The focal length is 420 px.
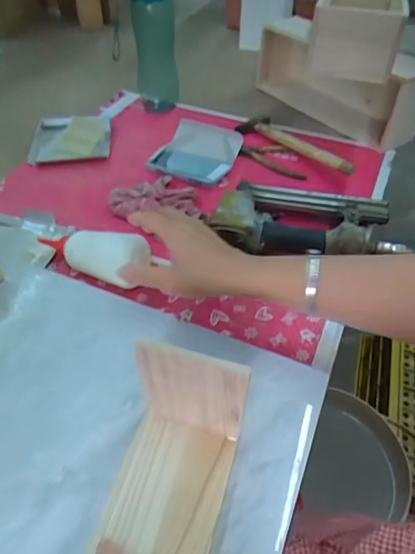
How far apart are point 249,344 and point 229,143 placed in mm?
395

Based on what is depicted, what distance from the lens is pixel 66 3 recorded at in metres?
1.231

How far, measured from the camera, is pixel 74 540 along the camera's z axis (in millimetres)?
332

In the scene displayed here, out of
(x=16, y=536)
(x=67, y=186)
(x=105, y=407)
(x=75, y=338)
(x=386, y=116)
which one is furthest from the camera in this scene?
(x=386, y=116)

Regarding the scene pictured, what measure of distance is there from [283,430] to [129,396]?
5.75 inches

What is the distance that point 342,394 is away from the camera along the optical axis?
2.467ft

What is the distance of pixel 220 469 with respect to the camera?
0.362 meters

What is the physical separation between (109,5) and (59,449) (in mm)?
1285

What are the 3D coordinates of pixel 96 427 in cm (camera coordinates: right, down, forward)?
(-10.0, 13.6, 38.0)

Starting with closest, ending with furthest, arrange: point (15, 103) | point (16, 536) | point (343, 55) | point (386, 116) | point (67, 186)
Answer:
1. point (16, 536)
2. point (343, 55)
3. point (67, 186)
4. point (386, 116)
5. point (15, 103)

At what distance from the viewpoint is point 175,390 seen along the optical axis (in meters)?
0.339

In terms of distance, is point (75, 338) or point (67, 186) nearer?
point (75, 338)

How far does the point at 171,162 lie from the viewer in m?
0.707

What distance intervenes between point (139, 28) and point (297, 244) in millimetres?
550

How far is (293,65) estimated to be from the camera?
87.0 centimetres

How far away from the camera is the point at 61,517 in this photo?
0.340 m

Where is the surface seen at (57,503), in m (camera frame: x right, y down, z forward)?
(-0.123, 0.186, 0.345)

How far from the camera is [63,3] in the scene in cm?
124.8

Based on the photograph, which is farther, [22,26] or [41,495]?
[22,26]

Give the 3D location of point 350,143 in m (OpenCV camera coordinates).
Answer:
(0.260, -0.243, 0.766)

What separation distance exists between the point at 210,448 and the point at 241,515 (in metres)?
0.058

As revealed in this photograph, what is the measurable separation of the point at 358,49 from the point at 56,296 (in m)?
0.546

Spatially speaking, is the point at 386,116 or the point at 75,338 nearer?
the point at 75,338
